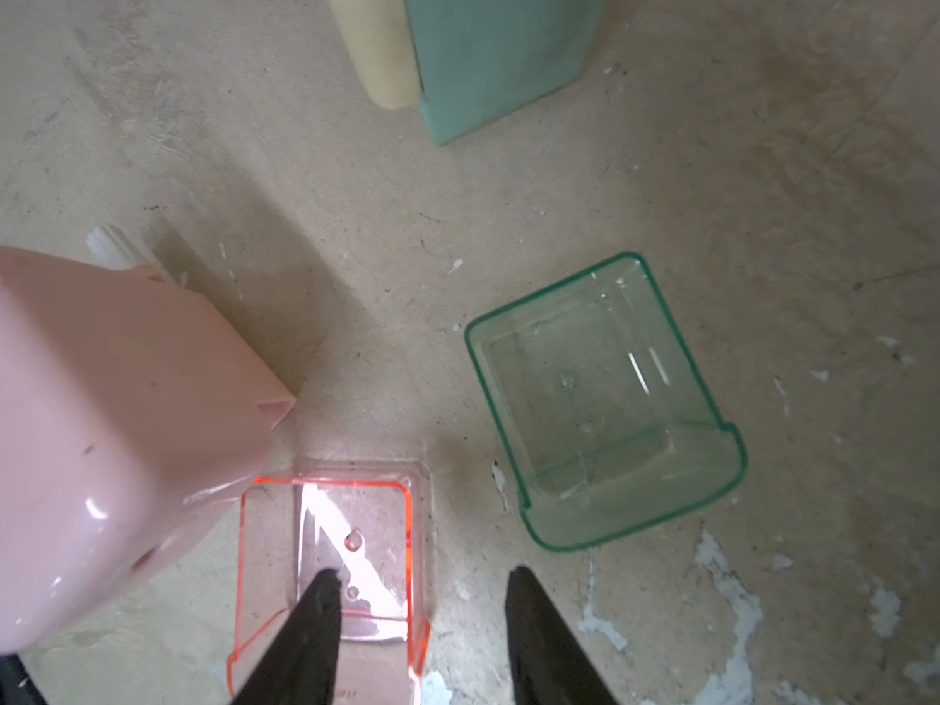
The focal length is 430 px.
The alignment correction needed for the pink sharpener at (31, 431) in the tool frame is 71 millimeters left and 41 millimeters up.
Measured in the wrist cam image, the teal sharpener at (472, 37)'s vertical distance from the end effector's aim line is 104 millimeters up.
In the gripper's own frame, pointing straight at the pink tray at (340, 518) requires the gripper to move down.
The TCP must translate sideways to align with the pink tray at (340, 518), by 28 millimeters left.
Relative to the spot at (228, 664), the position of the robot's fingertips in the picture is higher.
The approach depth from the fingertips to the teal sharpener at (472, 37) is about 57 millimeters.
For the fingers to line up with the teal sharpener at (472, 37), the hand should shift 12 millimeters right.
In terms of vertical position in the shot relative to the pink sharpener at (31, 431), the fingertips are further down.
